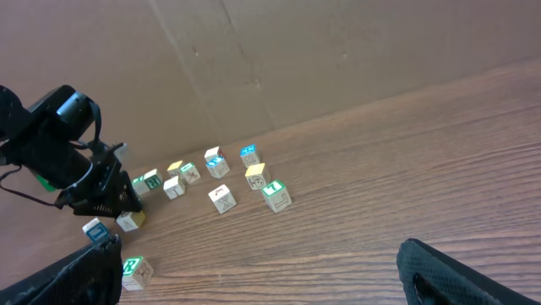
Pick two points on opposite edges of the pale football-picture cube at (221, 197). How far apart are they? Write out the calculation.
Real size: about 3.9 cm
Edges: (216, 188), (229, 209)
Size in pixels = sqrt((229 - 216)^2 + (209 - 188)^2) = 25 px
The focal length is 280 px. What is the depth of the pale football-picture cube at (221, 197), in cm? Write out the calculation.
Depth = focal length * real size / size in pixels = 280 * 3.9 / 25 = 43.7 cm
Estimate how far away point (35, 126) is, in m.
0.363
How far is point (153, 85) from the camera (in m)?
0.647
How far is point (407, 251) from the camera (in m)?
0.090
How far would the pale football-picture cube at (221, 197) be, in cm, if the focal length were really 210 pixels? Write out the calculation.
Depth = focal length * real size / size in pixels = 210 * 3.9 / 25 = 32.8 cm
